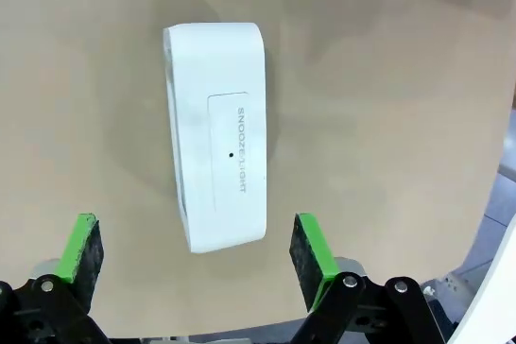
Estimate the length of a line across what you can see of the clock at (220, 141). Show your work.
Real size ~ 12.5 cm
Opposite edges: (212, 22), (228, 247)
Apparent size = sqrt((228 - 212)**2 + (247 - 22)**2) = 226 px
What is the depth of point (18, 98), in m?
0.21
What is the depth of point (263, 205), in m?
0.19
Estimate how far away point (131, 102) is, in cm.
23.0
